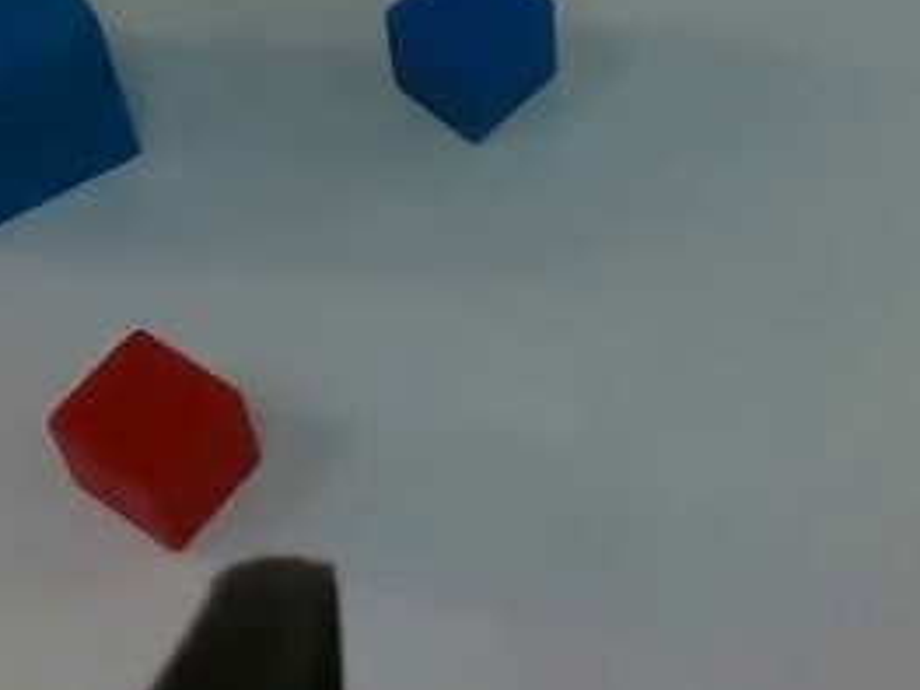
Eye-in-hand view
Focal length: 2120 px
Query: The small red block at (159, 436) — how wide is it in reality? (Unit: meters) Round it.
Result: Approx. 0.04 m.
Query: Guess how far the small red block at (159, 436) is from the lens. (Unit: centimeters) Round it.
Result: Approx. 43 cm.
